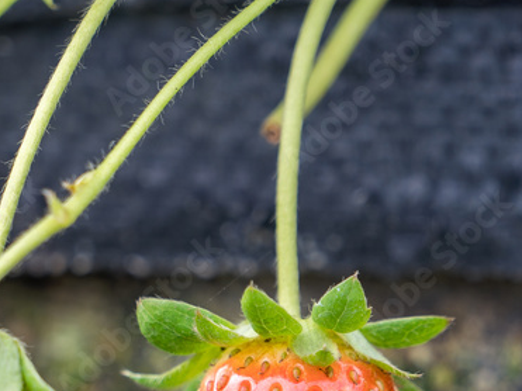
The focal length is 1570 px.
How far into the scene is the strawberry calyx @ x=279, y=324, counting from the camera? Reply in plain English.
I'd estimate 22.9 cm.
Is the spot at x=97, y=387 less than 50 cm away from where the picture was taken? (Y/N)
Y
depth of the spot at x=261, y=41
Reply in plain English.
Looks like 29.3 cm.
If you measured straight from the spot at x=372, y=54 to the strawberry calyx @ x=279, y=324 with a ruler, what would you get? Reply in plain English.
I get 8.0 cm.
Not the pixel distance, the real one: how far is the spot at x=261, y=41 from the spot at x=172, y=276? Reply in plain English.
Roughly 4.7 cm in a straight line.
